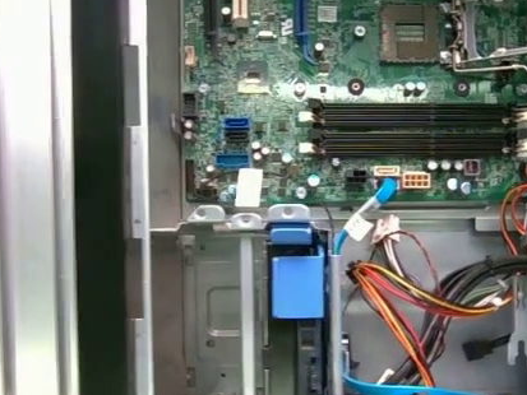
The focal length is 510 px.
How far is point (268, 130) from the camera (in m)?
0.353
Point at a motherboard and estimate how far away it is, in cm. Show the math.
Pixel: (351, 61)
Endpoints: (184, 69), (522, 69)
Size in the image = 522 - 184 = 338 px
Physical size ≈ 23.9 cm
Depth = focal length * physical size / size in the image = 510 * 23.9 / 338 = 36.1 cm
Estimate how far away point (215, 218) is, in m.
0.212
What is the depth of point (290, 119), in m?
0.353
